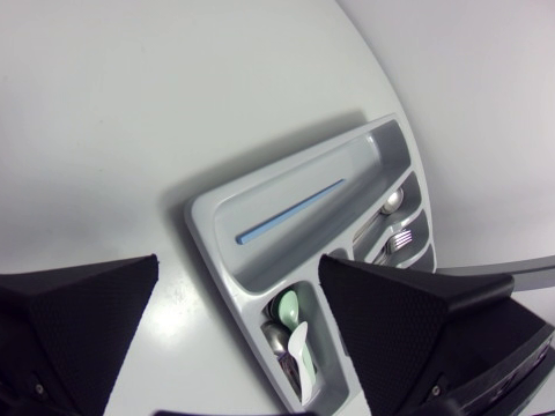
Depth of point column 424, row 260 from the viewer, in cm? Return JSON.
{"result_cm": 41.6}

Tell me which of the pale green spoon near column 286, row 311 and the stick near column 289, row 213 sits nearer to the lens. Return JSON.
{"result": "pale green spoon"}

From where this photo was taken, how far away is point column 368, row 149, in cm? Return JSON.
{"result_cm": 39.3}

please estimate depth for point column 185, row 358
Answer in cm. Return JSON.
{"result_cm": 17.4}

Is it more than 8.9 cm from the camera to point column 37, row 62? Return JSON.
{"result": true}

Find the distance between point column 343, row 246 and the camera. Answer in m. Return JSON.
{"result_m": 0.241}

